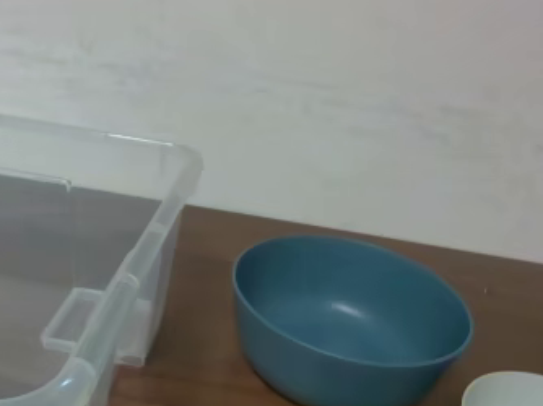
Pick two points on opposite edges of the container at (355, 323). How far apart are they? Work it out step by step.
Real size: about 15.5 cm
Edge pixels: (239, 326), (472, 326)
Apparent size = 472 - 239 = 233 px
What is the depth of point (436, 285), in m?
0.397
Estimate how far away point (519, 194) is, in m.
0.569
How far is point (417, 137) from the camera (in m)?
0.541
